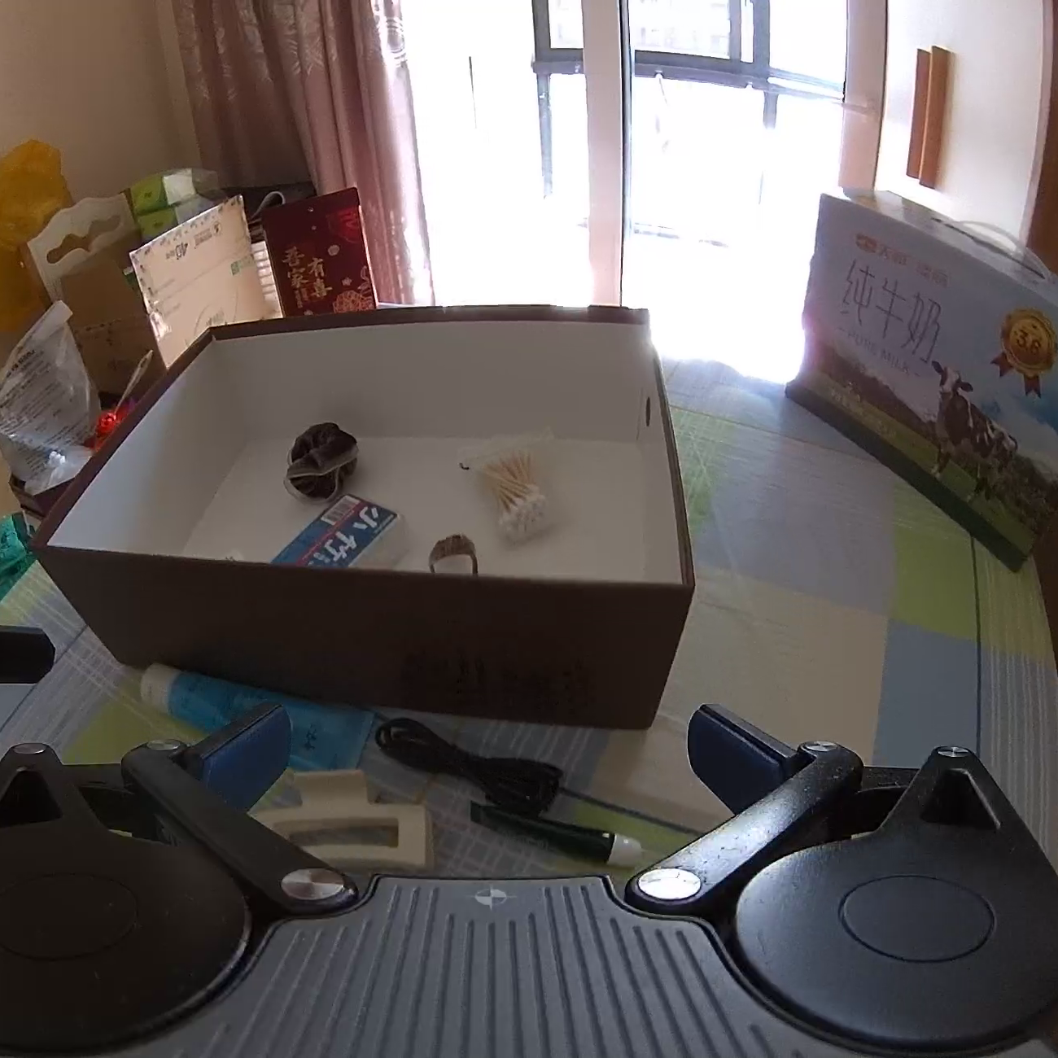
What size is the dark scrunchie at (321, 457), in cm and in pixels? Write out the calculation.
Actual size ~ 6.2 cm
Edges: (303, 499), (338, 425)
Size in pixels = sqrt((338 - 303)**2 + (499 - 425)**2) = 82 px
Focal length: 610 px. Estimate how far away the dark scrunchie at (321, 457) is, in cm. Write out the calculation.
Distance = focal length * actual size / size in pixels = 610 * 6.2 / 82 = 46.1 cm
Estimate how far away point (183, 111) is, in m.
1.389
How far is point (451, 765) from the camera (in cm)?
29.4
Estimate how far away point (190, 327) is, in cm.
111.3
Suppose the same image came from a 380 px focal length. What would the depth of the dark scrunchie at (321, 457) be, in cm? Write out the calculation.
Distance = focal length * actual size / size in pixels = 380 * 6.2 / 82 = 28.7 cm
